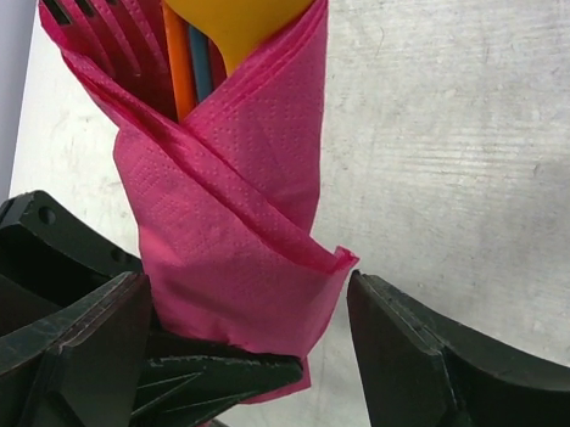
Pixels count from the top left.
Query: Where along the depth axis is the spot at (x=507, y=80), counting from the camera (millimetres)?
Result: Roughly 265 millimetres.
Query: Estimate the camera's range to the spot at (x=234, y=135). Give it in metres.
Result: 0.110 metres, roughly.
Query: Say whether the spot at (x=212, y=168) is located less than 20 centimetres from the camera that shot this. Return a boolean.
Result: true
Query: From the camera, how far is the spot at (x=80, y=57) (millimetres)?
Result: It's 112 millimetres away.
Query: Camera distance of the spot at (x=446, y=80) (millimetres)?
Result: Roughly 285 millimetres.
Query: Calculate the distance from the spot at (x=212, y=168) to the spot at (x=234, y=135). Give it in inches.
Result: Roughly 0.4 inches in a straight line.
